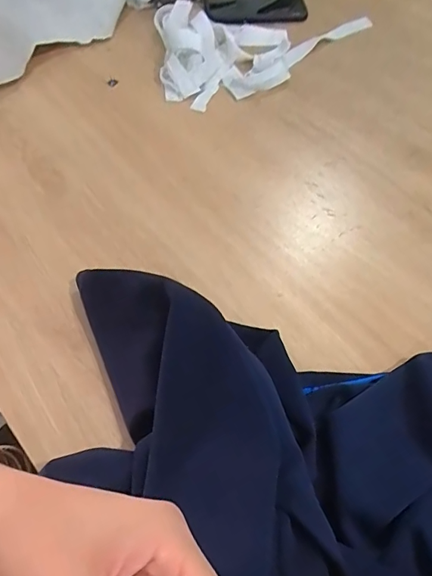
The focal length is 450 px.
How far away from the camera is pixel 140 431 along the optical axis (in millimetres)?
327

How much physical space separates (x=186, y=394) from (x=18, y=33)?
0.507 m

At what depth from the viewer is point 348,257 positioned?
0.455 meters

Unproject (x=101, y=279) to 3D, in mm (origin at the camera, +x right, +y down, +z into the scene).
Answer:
(-99, -7, 387)

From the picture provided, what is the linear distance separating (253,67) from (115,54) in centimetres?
20.1

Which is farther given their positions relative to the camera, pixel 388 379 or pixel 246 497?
pixel 388 379

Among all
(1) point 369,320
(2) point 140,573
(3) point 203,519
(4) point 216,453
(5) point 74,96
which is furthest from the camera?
(5) point 74,96

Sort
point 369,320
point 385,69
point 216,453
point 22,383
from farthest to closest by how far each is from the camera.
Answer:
point 385,69 → point 369,320 → point 22,383 → point 216,453

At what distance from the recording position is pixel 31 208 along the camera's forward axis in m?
0.469

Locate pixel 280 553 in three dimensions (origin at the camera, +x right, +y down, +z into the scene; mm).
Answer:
(37, 153, 256)

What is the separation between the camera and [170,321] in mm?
348

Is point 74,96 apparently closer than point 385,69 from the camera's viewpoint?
Yes

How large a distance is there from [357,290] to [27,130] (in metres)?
0.425

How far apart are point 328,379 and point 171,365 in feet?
0.438

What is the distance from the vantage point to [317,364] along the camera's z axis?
38.3 cm

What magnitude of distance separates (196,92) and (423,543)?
52.9 cm

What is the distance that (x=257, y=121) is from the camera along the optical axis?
561mm

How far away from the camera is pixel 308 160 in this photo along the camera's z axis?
520 mm

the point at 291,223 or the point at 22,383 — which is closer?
the point at 22,383

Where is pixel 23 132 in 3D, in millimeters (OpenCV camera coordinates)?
(-232, -187, 542)

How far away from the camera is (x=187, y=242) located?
45.8cm

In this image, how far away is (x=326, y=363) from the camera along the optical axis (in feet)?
1.264

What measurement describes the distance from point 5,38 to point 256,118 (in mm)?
322
